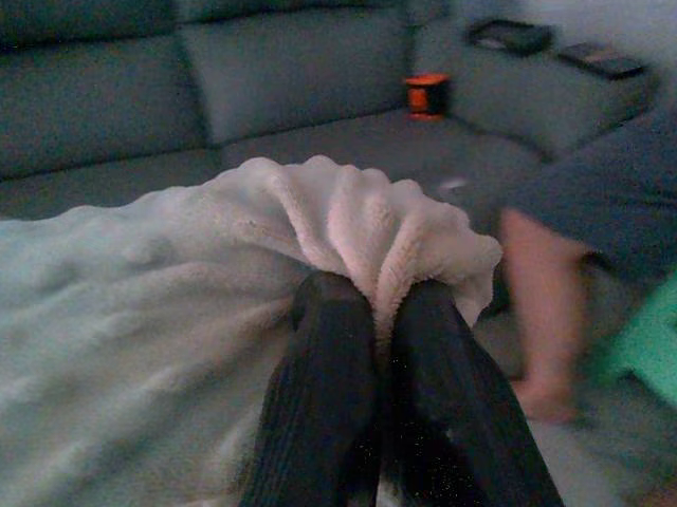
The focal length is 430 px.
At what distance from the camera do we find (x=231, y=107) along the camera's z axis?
3.260 feet

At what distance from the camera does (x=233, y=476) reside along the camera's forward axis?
0.245ft

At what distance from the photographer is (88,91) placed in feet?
3.008

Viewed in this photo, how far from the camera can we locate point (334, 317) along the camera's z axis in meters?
0.069

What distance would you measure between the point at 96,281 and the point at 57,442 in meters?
0.035

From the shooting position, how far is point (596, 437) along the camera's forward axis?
2.953 feet

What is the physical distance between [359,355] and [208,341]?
4.1 centimetres

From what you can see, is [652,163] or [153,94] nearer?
[652,163]

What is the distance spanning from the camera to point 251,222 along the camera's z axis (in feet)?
0.332

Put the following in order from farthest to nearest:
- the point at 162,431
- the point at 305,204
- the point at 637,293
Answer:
the point at 637,293
the point at 305,204
the point at 162,431

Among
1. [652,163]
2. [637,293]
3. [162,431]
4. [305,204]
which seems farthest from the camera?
[637,293]

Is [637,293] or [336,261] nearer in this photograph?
[336,261]

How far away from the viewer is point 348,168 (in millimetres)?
115

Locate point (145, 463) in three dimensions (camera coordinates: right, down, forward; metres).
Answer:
(-0.034, 0.038, 0.076)

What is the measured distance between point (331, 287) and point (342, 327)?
0.013 meters

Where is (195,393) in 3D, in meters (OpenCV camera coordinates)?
(-0.028, 0.028, 0.084)

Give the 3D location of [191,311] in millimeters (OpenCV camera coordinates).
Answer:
(-33, 14, 95)

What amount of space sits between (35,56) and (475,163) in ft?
3.025

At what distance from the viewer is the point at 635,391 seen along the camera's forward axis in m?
0.956

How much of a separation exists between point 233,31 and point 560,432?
1125 mm

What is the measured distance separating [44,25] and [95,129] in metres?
0.210

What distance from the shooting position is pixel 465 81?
1.004 meters
